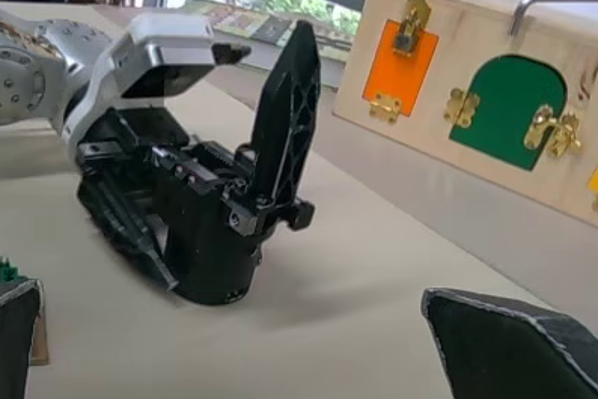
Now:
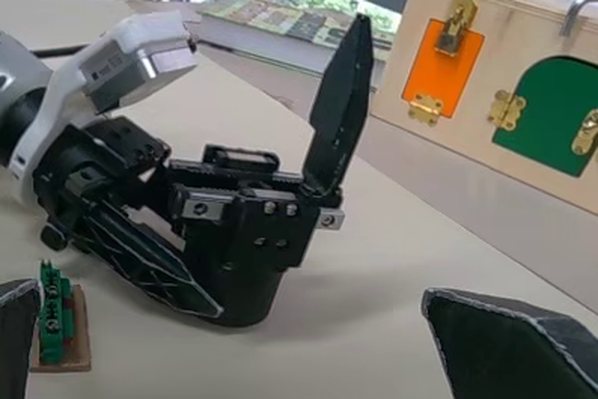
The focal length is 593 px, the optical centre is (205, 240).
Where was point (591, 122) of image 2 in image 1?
[540, 118]
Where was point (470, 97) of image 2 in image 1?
[427, 95]
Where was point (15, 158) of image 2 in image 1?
moved
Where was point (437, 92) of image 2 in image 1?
[396, 91]
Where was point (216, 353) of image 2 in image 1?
[170, 344]
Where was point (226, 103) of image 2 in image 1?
[191, 105]
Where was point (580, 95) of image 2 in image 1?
[530, 92]
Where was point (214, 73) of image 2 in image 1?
hidden
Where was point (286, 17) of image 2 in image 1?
[252, 20]
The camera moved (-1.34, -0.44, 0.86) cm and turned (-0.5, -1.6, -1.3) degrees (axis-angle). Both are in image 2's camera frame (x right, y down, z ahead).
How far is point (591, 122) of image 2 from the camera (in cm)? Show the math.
In image 1: (540, 118)
Lens distortion: small
Corrected for the turn = (540, 118) rotated by (0.5, 1.6, 1.3) degrees = (566, 119)
Shift in x = 566 - 591 = -25 px
Pixels from centre = 566 - 205 = 361 px
Depth = (focal length * move right - pixels from centre * move ahead) / shift = (593 * (-1.34) - 361 * 0.86) / (-25) = (-794.62 - 310.46) / (-25) = -1105.08 / (-25) = 44.2 cm
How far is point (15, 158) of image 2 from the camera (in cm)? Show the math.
In image 1: it moved, so can't triangulate
Depth by eye ≈ 27.2 cm
